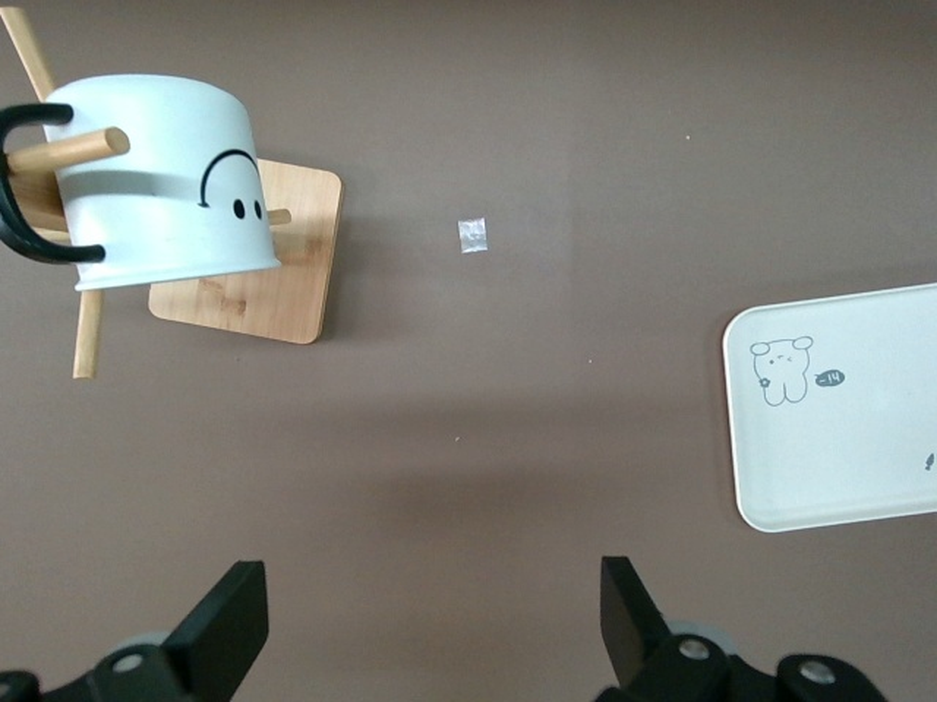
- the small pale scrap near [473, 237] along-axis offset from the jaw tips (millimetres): 380
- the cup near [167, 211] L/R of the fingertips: left
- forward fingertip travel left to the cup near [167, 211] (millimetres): 90
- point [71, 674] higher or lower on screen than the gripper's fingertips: lower
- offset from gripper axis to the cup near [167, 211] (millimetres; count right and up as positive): [-122, 118]
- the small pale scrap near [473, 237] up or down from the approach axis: up
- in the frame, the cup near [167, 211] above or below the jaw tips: above
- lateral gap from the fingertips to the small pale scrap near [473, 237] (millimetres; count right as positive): 10
